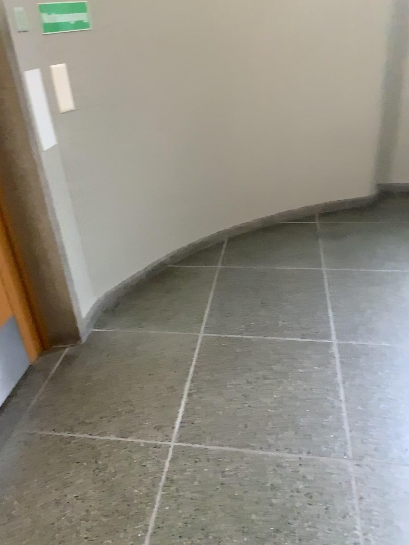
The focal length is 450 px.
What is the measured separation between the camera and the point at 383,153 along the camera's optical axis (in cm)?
378

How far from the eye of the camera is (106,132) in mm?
2412

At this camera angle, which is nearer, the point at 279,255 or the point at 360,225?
the point at 279,255

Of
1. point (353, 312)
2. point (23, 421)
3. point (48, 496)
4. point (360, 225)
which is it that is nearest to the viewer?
point (48, 496)

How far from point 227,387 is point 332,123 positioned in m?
2.25

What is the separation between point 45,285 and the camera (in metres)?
2.20

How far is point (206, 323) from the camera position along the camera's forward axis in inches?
96.6

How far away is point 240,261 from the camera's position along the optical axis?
3.03 metres

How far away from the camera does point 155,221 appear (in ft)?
9.54

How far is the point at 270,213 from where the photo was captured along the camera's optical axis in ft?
11.5

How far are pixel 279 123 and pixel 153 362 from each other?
1.95 m

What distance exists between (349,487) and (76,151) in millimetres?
1910

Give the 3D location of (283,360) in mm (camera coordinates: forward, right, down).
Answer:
(2160, 381, 446)

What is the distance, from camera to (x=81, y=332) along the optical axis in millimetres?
2387

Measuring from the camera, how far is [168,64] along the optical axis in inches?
102

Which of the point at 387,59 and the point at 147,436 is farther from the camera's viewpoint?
the point at 387,59

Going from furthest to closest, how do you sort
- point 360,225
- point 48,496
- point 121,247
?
point 360,225 > point 121,247 > point 48,496

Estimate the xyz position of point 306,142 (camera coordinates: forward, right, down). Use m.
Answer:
(3.37, 0.77, -0.92)

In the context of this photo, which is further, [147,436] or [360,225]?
[360,225]

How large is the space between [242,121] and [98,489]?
2.39 m

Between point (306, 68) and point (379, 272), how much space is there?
148 cm

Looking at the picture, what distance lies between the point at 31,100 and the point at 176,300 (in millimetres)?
1311

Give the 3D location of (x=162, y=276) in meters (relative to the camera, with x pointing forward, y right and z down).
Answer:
(2.92, -0.27, 0.07)
